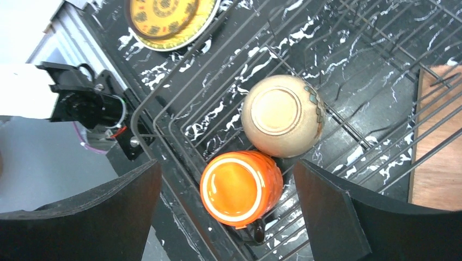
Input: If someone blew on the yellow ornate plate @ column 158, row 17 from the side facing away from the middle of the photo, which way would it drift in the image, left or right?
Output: right
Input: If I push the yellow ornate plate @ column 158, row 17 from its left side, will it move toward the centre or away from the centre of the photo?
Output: toward the centre
